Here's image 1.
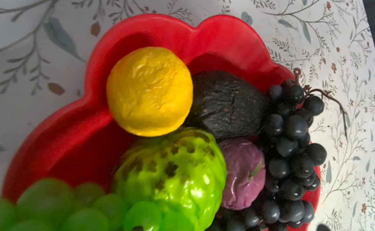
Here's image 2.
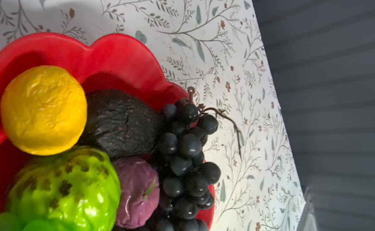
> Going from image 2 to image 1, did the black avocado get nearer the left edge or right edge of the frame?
right edge
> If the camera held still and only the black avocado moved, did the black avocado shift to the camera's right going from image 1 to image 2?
no
